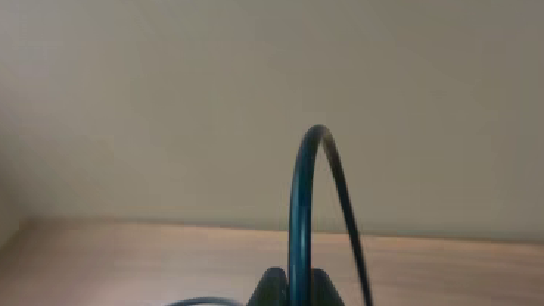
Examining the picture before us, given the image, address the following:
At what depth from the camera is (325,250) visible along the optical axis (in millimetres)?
819

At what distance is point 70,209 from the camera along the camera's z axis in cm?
108.9

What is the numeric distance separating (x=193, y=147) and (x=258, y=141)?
0.419ft

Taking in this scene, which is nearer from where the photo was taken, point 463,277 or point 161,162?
point 463,277

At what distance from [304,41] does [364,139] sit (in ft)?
0.568

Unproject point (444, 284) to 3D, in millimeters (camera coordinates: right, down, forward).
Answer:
(252, 192, 699)

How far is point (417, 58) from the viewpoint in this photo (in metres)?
0.584

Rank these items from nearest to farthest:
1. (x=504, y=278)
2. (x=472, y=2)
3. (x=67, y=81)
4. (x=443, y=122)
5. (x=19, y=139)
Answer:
1. (x=472, y=2)
2. (x=443, y=122)
3. (x=504, y=278)
4. (x=67, y=81)
5. (x=19, y=139)

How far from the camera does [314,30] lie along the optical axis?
0.608m

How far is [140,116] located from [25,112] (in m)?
0.263

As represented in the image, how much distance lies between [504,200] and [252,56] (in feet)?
1.376

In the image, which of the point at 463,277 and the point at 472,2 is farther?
the point at 463,277

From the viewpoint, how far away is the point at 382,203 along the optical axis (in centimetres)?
77.1

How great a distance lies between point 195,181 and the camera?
0.892 metres

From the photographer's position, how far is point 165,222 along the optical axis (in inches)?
39.22

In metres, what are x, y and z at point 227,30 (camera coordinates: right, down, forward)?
(-0.060, -0.170, 0.653)

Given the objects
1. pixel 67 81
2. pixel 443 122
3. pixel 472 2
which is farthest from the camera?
pixel 67 81

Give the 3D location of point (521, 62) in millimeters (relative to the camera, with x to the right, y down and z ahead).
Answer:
(294, -107, 542)

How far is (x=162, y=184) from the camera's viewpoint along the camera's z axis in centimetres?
92.9

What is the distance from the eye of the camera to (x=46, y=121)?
3.033ft

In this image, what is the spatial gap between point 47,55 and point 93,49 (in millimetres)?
104

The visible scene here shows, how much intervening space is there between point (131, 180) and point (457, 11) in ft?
2.225
